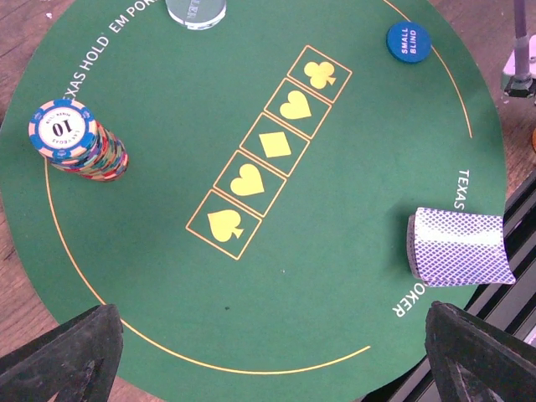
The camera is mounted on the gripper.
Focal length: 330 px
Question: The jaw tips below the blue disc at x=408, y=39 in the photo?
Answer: yes

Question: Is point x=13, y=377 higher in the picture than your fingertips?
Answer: no

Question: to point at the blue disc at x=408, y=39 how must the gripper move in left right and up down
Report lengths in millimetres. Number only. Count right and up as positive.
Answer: +147, +85

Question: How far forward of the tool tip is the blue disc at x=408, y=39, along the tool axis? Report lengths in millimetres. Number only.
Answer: 320

